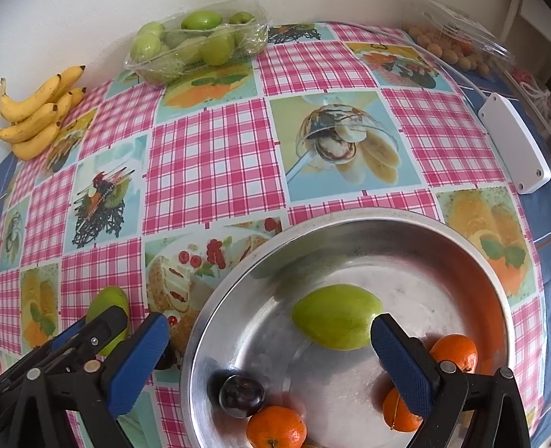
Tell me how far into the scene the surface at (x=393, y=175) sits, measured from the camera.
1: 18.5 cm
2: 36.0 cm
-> 1: 18.5 cm
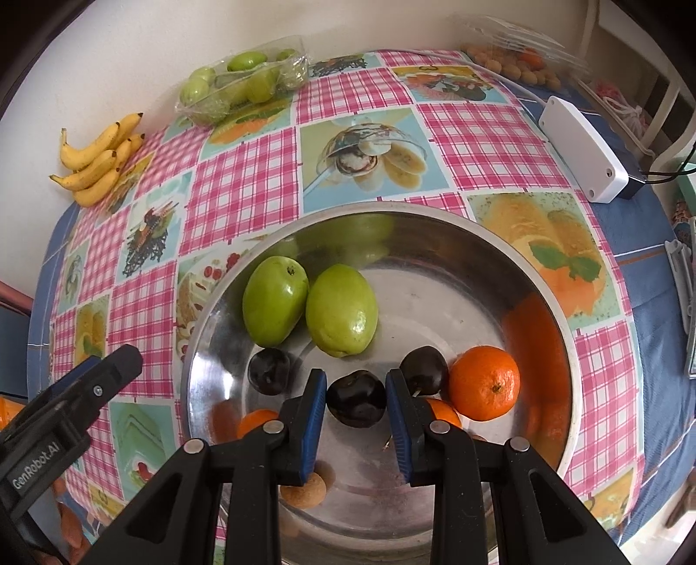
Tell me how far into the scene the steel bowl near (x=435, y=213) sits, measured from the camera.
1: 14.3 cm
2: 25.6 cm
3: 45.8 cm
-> 1: 14.3 cm
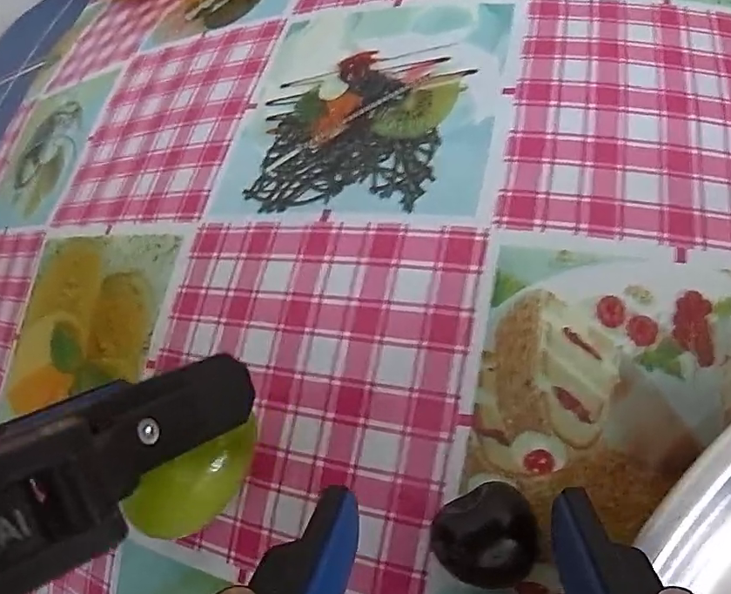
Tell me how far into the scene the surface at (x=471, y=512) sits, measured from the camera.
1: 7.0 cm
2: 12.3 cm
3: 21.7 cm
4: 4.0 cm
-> 2: 12.3 cm
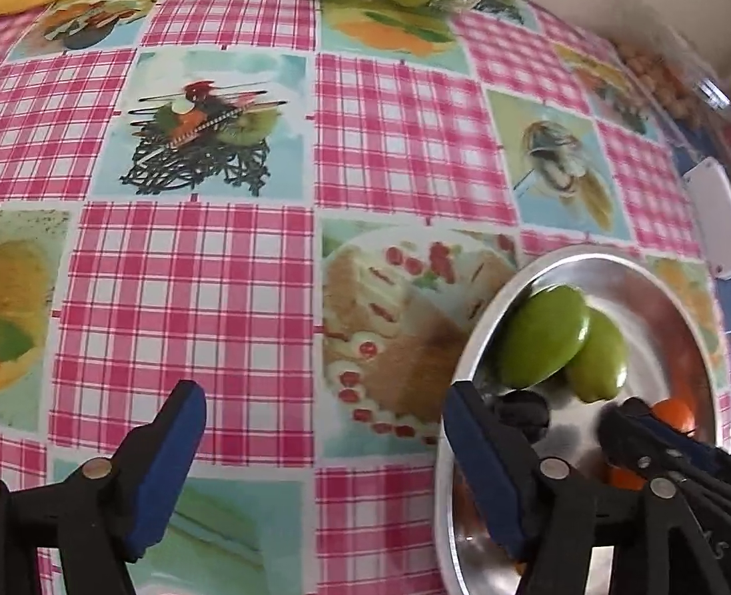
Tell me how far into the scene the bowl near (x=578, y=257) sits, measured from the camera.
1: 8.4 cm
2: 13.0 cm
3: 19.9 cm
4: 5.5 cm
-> 3: 19.9 cm
